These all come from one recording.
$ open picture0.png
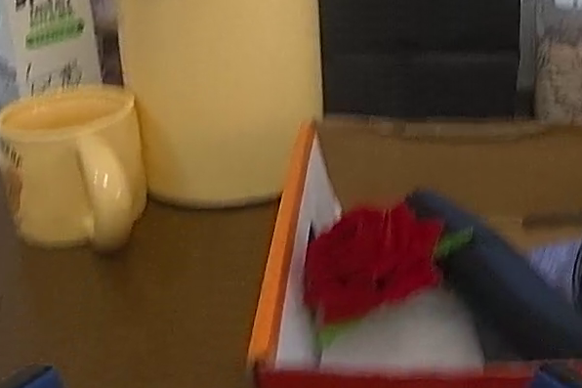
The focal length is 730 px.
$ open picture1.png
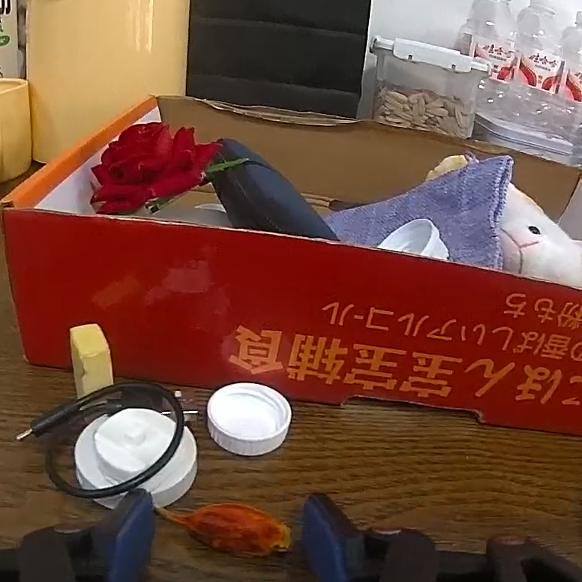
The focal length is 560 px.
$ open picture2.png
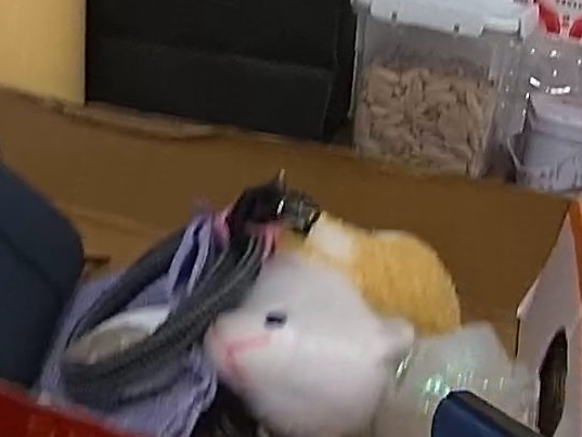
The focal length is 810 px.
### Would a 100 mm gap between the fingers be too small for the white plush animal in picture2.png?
No.

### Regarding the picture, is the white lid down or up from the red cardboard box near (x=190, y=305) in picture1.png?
down

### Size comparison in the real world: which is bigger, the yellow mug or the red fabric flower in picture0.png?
yellow mug

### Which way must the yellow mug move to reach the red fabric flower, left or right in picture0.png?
right

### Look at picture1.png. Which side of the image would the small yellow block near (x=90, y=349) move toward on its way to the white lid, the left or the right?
right

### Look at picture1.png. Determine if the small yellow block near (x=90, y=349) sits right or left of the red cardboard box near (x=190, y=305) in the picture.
left

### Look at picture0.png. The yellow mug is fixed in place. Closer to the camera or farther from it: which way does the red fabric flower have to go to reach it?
farther

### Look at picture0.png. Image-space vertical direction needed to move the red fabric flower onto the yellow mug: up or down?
up

